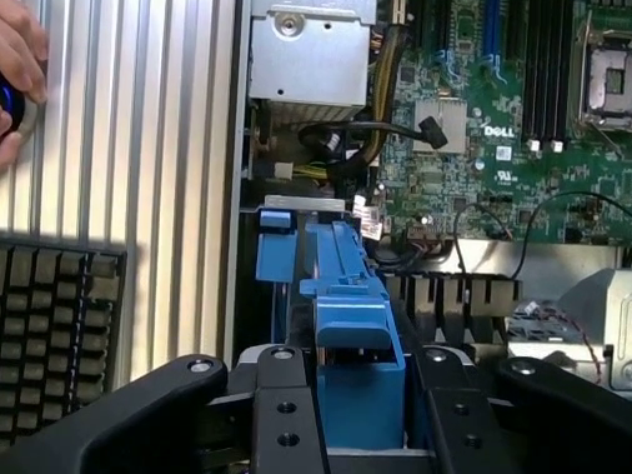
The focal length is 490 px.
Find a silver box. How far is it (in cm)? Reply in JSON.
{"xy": [311, 24], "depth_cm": 26.4}
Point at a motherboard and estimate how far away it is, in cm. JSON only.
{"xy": [557, 16], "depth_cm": 42.2}
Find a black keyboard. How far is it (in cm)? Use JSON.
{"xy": [36, 312], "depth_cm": 39.4}
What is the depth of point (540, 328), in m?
0.383
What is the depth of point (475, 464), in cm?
7.3
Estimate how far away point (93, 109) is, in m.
0.425
